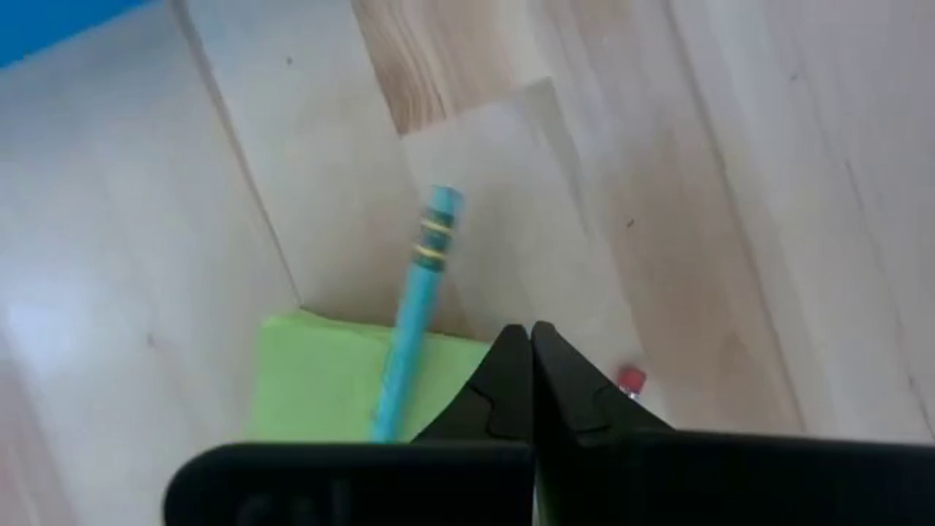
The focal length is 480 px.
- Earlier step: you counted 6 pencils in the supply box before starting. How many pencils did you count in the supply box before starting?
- I counted 6 pencils in the supply box.
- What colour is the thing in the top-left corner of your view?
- Blue.
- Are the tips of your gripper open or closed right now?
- Closed together.
- Ignoring left-right and up-down, how far ahead of the fingers along the gripper's pointing direction is the teal pencil at (417, 285)? Report lengths in cm. Tell me briefly.
- 2.2 cm.
- Is the gripper currently to the right of the teal pencil at (417, 285), so that it must move left? (yes/no)
- Yes.
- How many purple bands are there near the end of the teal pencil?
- None; its bands are yellow and dark green.
